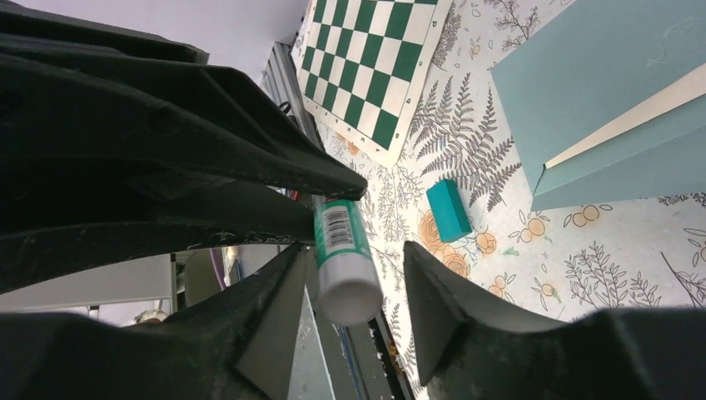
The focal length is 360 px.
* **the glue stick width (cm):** 1.7
